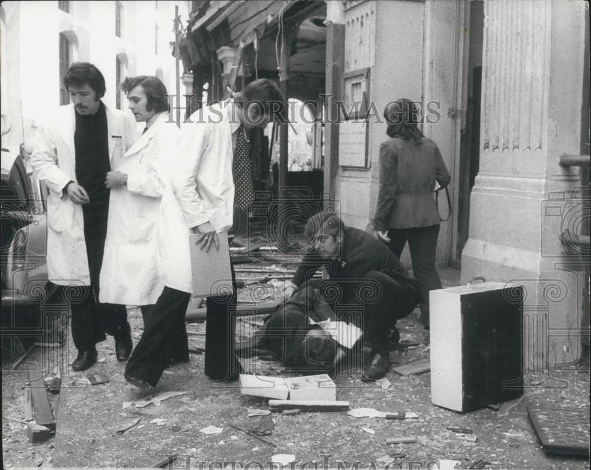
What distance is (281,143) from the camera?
11.8 metres

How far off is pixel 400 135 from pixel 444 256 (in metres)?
2.41

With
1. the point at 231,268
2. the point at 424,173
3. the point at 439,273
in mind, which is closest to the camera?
the point at 231,268

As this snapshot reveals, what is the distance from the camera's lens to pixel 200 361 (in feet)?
16.6

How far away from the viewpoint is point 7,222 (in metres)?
5.46

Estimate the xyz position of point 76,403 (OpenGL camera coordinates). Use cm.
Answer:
(-132, -102, -418)

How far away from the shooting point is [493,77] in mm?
5027

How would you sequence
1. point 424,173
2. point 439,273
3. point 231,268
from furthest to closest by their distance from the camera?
point 439,273
point 424,173
point 231,268

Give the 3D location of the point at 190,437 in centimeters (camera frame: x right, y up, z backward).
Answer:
(-55, -106, -361)

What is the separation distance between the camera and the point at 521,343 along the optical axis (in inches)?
167

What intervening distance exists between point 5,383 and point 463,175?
5.04 metres

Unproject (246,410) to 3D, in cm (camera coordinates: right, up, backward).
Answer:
(-29, -102, -402)

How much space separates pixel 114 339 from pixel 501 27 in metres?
3.76

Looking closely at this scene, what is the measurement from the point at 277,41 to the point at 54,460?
850 cm

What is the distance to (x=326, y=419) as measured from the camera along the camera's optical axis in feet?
12.8

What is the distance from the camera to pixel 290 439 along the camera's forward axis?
3611mm

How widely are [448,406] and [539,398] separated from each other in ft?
2.12

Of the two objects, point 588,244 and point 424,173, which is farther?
point 424,173

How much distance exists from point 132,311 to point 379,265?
3.03m

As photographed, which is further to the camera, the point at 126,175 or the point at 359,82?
the point at 359,82

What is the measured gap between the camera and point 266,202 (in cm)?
1458

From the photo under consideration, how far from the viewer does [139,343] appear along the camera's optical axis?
4078 millimetres

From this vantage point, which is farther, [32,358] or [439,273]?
[439,273]
